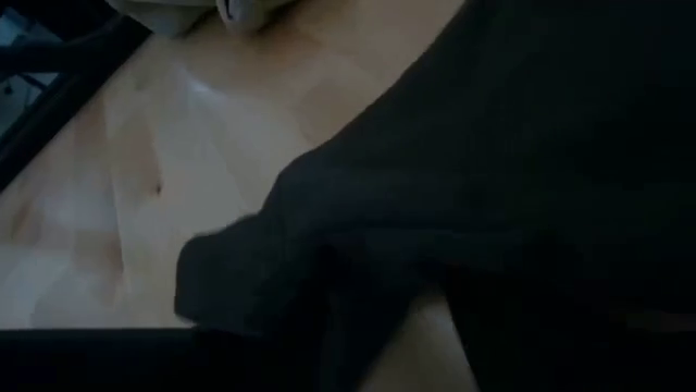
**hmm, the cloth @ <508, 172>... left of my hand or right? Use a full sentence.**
To line up with the cloth @ <508, 172>, the gripper must shift right.

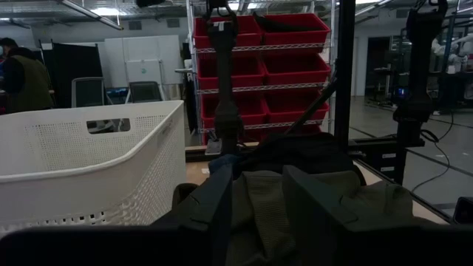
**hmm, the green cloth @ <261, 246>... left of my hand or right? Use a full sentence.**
To line up with the green cloth @ <261, 246>, the gripper must shift right.

